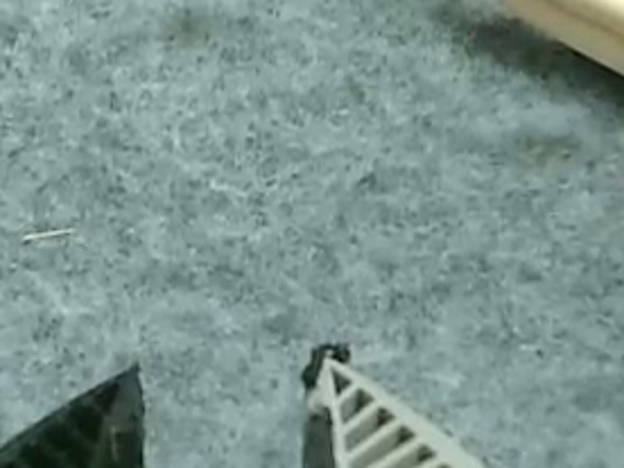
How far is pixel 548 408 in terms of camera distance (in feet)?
0.47

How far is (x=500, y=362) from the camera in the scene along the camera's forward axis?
14.4 centimetres

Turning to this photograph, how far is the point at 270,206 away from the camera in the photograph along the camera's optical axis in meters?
0.15

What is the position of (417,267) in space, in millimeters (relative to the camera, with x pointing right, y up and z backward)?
(15, -5, -145)

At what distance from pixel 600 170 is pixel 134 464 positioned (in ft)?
0.25

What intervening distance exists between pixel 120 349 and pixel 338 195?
0.124 ft

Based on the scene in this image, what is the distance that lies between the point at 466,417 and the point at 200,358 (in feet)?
0.12

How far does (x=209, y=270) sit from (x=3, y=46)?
0.04 meters

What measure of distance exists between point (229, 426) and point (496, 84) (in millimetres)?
62

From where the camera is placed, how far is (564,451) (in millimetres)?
142

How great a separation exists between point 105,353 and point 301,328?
0.03 m

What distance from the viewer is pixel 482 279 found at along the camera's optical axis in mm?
146

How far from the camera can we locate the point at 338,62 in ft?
0.49

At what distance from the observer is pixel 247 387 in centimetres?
14.1

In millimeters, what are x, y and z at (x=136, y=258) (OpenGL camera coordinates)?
(-25, -4, -143)

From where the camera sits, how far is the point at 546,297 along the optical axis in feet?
0.48

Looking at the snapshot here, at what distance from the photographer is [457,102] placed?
0.15 m

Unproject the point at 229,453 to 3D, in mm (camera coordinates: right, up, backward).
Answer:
(-11, -30, -139)
